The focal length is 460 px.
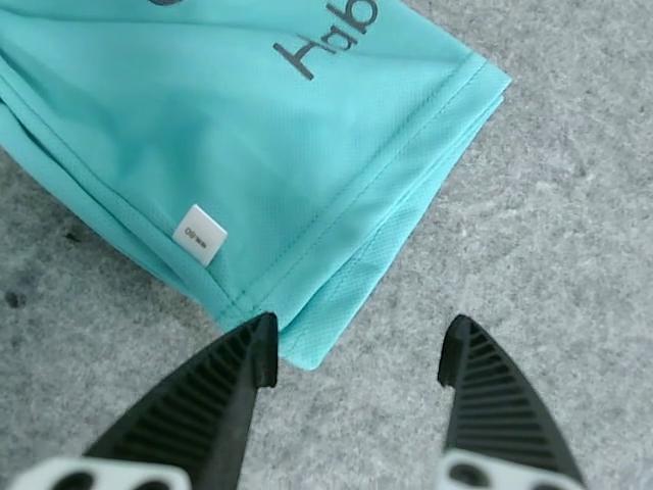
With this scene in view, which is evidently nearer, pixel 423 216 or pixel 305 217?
pixel 305 217

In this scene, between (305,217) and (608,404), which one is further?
(608,404)

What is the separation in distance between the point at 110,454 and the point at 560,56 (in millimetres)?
229

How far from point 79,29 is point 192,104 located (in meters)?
0.048

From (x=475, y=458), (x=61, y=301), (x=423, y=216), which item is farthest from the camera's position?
(x=423, y=216)

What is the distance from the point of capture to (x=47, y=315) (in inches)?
6.38

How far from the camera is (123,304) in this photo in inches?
6.55

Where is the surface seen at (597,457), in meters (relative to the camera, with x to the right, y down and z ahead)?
(0.112, 0.089, 0.187)

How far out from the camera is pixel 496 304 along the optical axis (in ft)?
0.620

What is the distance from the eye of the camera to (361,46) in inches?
7.03

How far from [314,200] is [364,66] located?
55mm

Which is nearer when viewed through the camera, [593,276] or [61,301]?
[61,301]

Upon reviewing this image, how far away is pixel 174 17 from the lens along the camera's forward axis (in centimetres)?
17.4

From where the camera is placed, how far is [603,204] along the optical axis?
20.3cm

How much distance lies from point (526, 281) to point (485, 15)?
11.9 cm

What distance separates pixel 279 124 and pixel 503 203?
0.100 m

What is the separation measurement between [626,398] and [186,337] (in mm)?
180

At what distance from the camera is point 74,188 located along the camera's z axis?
6.32 inches

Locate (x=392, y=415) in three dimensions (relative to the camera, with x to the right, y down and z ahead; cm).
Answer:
(2.7, 6.7, 17.6)

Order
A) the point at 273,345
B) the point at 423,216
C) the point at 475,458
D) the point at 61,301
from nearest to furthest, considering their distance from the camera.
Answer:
the point at 475,458 → the point at 273,345 → the point at 61,301 → the point at 423,216

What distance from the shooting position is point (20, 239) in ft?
0.537

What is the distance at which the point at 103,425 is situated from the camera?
161mm

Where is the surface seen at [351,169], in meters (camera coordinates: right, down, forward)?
(0.011, -0.025, 0.170)
